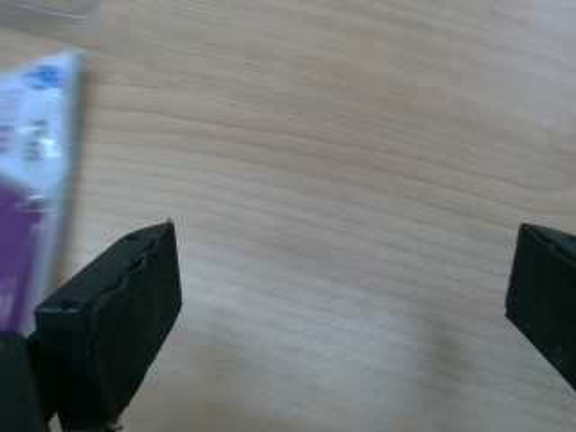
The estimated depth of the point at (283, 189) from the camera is 0.143 metres.
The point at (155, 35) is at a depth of 0.184 metres.
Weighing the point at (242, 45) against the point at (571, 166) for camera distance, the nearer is the point at (571, 166).
